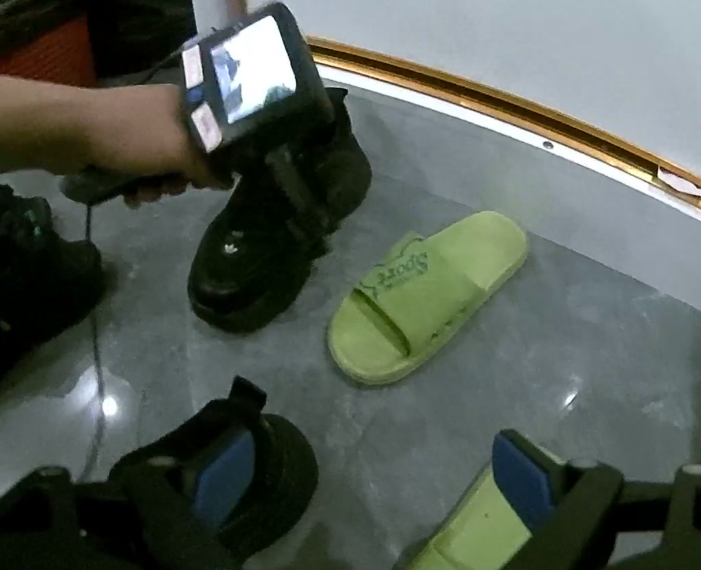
(1) farther from camera: the surface at 154,364 or the surface at 344,539?
Solution: the surface at 154,364
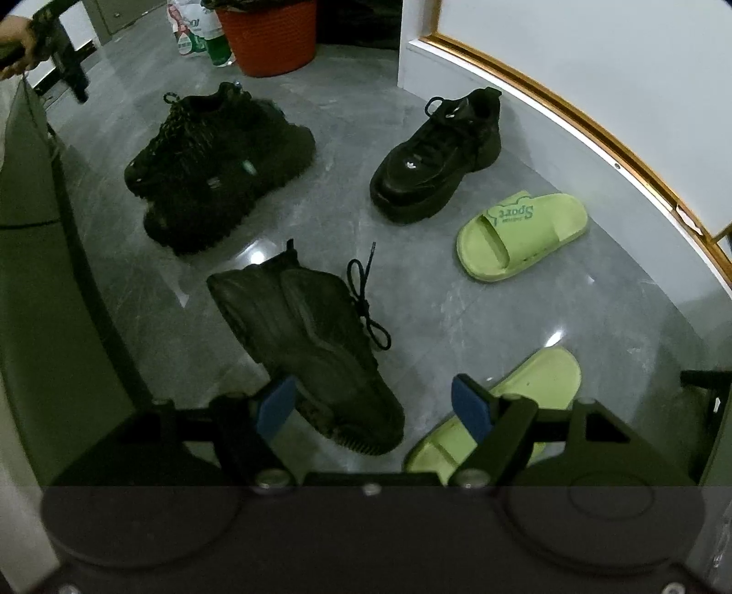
(2) farther from camera: the surface at 328,122 or the surface at 269,147?
Solution: the surface at 328,122
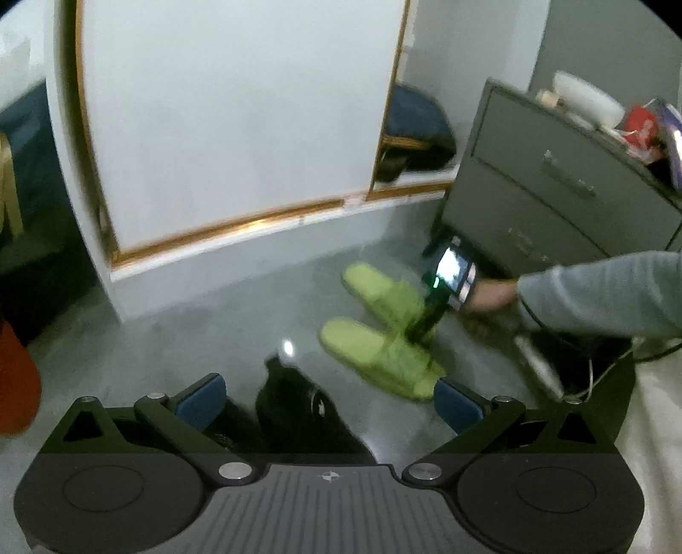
(3) farther from camera: the surface at 388,288 or the surface at 154,286?
Solution: the surface at 388,288
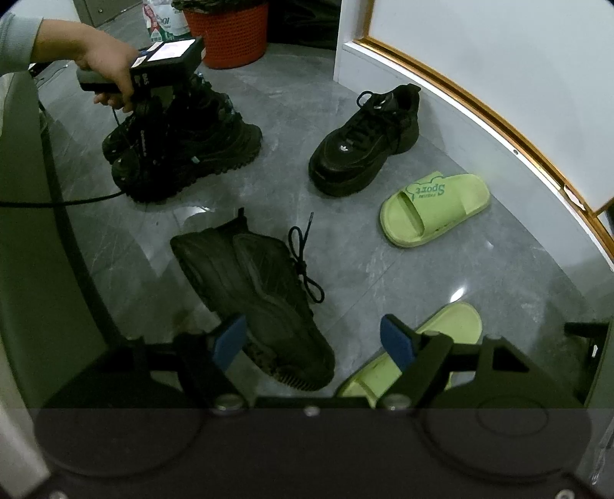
(4) farther from camera: the surface at 444,164 or the surface at 525,157?
Solution: the surface at 444,164
